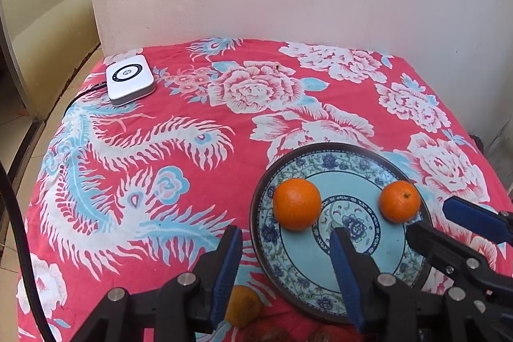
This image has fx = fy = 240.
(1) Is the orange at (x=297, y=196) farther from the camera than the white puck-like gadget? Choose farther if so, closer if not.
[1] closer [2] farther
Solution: 1
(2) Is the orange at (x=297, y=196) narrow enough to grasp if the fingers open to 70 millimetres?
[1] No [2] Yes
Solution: 2
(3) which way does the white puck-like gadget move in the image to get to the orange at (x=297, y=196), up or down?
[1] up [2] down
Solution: 2
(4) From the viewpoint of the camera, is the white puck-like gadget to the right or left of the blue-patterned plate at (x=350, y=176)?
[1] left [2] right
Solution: 1
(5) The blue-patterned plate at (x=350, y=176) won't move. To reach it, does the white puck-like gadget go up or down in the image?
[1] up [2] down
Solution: 2
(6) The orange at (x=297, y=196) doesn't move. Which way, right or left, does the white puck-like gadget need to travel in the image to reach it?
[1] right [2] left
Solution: 1
